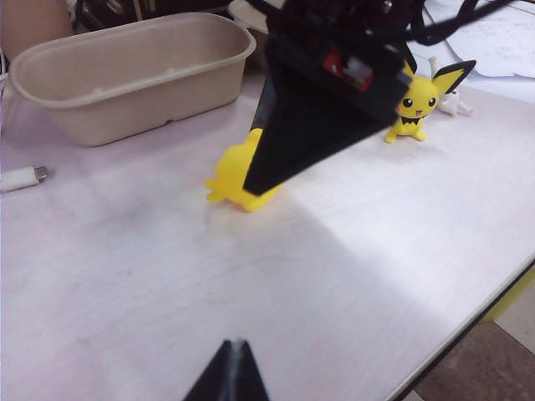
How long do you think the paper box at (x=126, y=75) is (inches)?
6.1

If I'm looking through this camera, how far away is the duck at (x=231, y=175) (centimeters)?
22.9

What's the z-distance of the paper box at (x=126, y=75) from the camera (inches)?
13.8

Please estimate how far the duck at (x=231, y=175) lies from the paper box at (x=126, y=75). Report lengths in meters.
0.191

